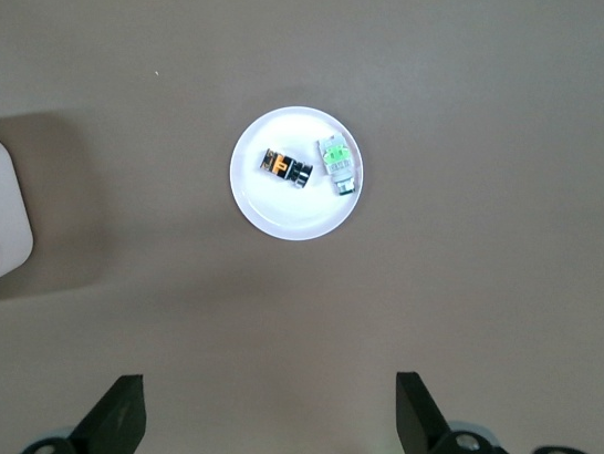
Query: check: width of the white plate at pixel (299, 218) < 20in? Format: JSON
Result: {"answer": true}
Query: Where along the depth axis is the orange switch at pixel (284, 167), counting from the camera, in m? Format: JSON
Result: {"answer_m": 0.572}
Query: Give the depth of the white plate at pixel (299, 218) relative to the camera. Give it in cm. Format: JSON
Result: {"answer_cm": 61.7}
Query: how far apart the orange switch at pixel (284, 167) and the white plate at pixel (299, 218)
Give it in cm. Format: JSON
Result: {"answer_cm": 8.3}
